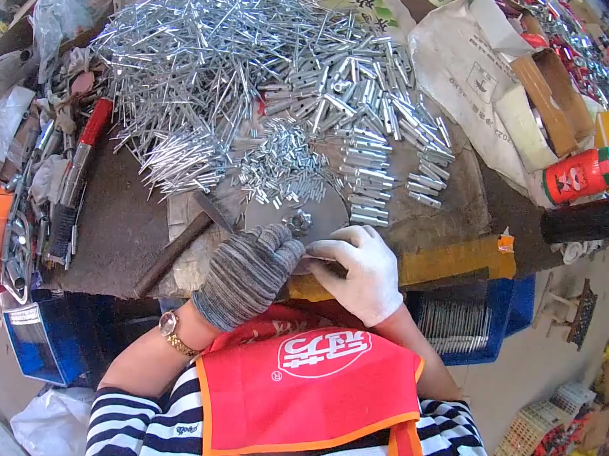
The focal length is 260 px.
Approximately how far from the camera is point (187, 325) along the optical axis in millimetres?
239

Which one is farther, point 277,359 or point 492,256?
point 492,256

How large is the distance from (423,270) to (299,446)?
26.6 cm

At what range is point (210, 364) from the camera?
232 mm

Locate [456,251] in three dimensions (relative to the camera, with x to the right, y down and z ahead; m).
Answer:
(0.220, 0.031, 0.327)

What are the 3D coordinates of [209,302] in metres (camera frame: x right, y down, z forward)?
(-0.096, 0.076, 0.245)

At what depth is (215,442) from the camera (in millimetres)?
149

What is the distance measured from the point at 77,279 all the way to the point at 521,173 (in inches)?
30.47

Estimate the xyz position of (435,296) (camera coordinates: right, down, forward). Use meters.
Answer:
(0.317, 0.161, 0.554)

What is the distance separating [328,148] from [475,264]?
10.95 inches

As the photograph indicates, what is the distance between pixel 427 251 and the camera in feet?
1.074

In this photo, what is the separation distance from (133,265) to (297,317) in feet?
0.830

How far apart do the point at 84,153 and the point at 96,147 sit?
31 millimetres

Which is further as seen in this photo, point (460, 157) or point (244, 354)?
point (460, 157)

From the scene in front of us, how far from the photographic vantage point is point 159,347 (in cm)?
22.8

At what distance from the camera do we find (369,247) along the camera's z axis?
0.910 ft

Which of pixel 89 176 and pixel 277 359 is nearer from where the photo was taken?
pixel 277 359

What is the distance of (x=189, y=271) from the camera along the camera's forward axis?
1.043 feet

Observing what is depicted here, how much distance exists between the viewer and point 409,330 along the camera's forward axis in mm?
289

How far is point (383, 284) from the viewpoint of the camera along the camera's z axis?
0.269 metres

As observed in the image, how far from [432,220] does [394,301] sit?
130 millimetres
